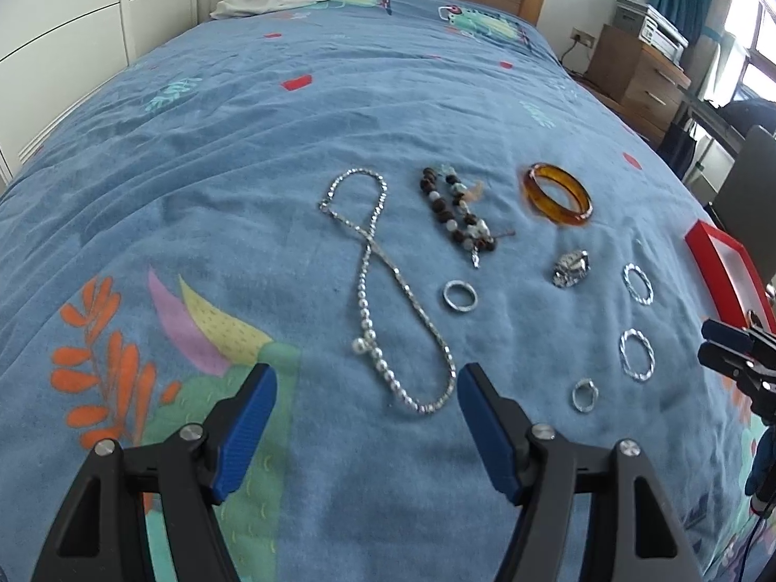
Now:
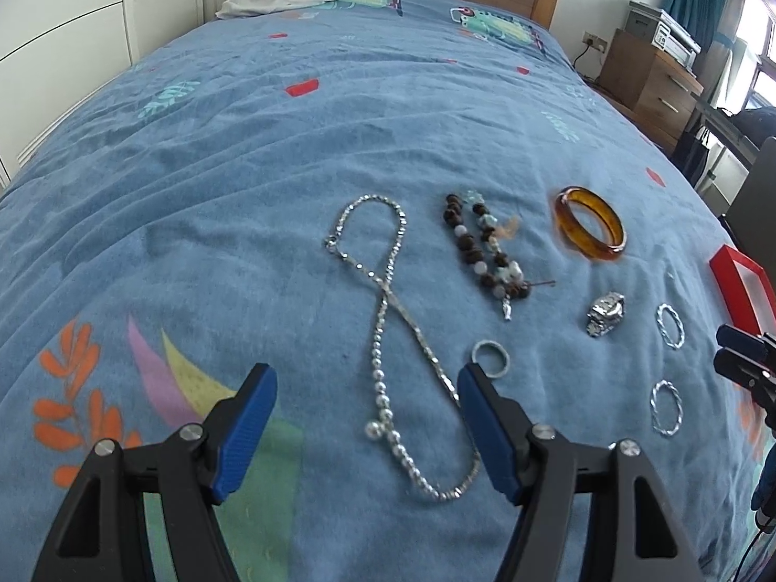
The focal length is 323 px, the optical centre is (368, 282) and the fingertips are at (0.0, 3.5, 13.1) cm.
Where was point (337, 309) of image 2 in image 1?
[329, 255]
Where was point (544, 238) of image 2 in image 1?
[511, 204]
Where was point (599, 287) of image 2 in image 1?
[564, 246]
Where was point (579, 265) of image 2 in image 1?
[545, 227]
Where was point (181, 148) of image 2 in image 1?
[190, 134]
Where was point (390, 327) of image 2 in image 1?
[373, 268]
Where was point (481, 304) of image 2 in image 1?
[452, 253]
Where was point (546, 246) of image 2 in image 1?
[513, 210]
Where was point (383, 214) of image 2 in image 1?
[368, 183]
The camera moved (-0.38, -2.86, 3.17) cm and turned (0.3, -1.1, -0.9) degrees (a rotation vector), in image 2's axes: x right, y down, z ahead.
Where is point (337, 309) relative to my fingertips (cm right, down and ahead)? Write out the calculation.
Same point in image 1: (329, 255)
Lens distortion: small
Without the rotation = (329, 255) rotated by (-0.3, 1.1, 0.9) degrees = (336, 256)
Parallax in y = 256 - 309 = -53 px
Pixels from centre = 256 - 282 = -26 px
Depth = (focal length * move down - pixels from centre * move ahead) / parallax = (323 * (-2.86) - (-26) * 3.17) / (-53) = (-923.78 - (-82.42)) / (-53) = -841.36 / (-53) = 15.9 cm
Right of the camera = (x - centre x) * depth / focal length = (337 - 368) * 15.9 / 323 = -1.5 cm
Down from the camera = (y - centre y) * depth / focal length = (309 - 282) * 15.9 / 323 = 1.3 cm
Offset = (right, down, depth) - fingertips = (-1.5, 1.3, 15.9) - (0.0, 3.5, 13.1) = (-1.5, -2.2, 2.8) cm
Between the fingers? no
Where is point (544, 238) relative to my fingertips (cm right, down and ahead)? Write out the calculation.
Same point in image 1: (511, 204)
Lens distortion: too large to triangulate
Depth ≈ 20.3 cm
Right of the camera ≈ 12.5 cm
Down from the camera ≈ -3.1 cm
Offset = (right, down, depth) - fingertips = (12.5, -3.1, 20.3) - (0.0, 3.5, 13.1) = (12.5, -6.6, 7.2) cm
Between the fingers? no
